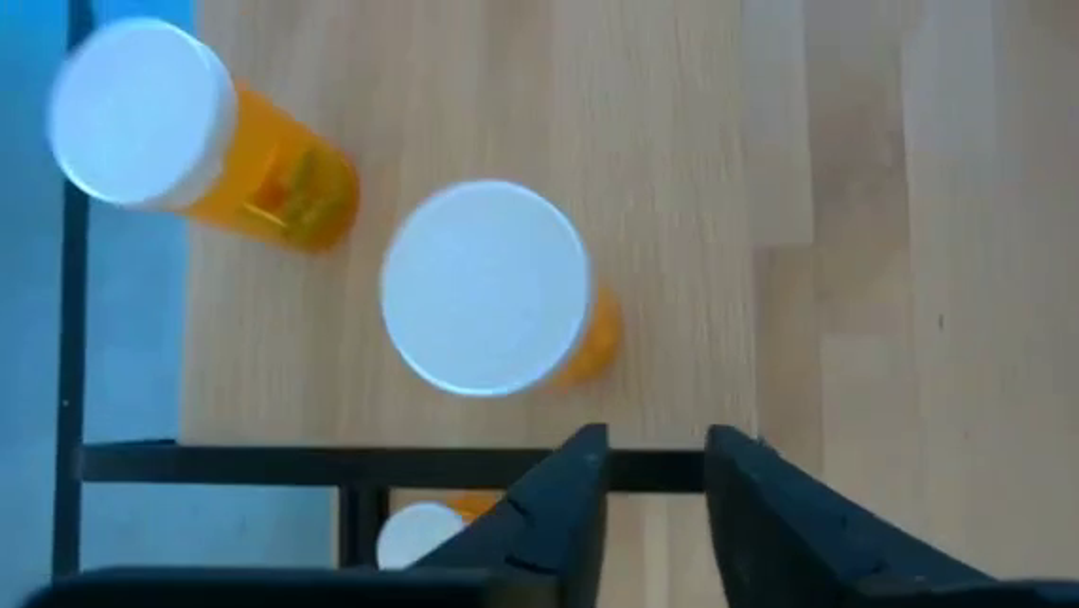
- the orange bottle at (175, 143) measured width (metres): 0.04
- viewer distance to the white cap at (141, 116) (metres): 0.15
